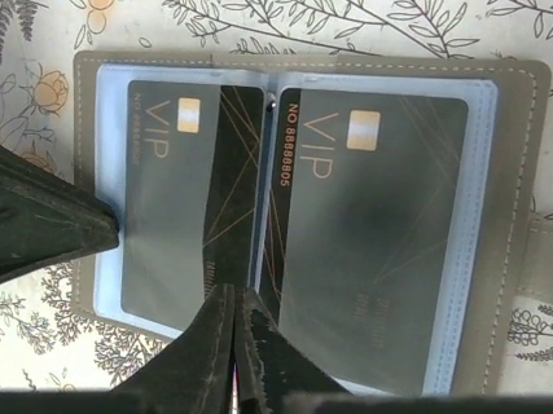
> Depth to the spot at pixel (x=529, y=326), please.
0.159 m.
> Depth to the spot at pixel (x=354, y=184), please.
0.165 m.
> Depth to the spot at pixel (x=156, y=9), please.
0.203 m.
> Depth to the spot at pixel (x=422, y=23), please.
0.168 m.
> Depth to the spot at pixel (x=443, y=227), please.
0.157 m.
> Depth to the spot at pixel (x=70, y=384), please.
0.229 m.
> What's the camera depth reading for the spot at pixel (x=4, y=69)?
0.235 m.
> How far apart are the spot at pixel (x=4, y=69) and the spot at pixel (x=156, y=9) in real space, point to point?
0.081 m.
